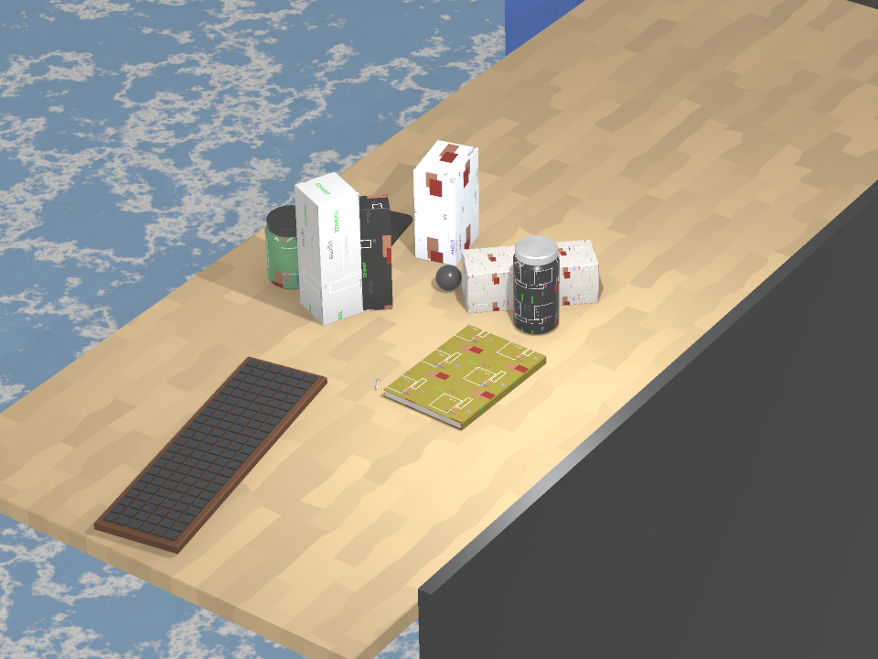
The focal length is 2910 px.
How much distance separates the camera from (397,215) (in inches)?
179.89

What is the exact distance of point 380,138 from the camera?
6.611 metres

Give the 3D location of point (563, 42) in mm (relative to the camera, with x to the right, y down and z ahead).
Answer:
(217, -497, 5047)

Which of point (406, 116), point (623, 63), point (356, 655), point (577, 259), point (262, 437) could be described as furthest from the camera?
point (406, 116)

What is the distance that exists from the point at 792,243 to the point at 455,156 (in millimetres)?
544

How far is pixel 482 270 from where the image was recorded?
4.321 meters

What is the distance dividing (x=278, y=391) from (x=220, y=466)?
0.192m

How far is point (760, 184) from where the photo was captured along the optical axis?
4646mm

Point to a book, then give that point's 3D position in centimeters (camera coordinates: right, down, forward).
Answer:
(465,377), at (3.8, 6.9, 419.2)

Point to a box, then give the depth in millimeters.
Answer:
(376,253), 4305 millimeters

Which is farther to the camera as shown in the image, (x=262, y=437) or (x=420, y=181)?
(x=420, y=181)

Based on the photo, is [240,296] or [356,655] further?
[240,296]

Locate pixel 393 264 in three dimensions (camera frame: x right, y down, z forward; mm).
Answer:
(-70, -100, 4468)

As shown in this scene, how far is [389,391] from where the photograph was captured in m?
4.167

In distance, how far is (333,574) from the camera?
3844mm

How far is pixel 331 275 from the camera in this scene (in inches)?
168.94

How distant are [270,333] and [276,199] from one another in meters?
2.105

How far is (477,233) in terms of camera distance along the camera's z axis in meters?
4.526

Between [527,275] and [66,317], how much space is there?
78.74 inches
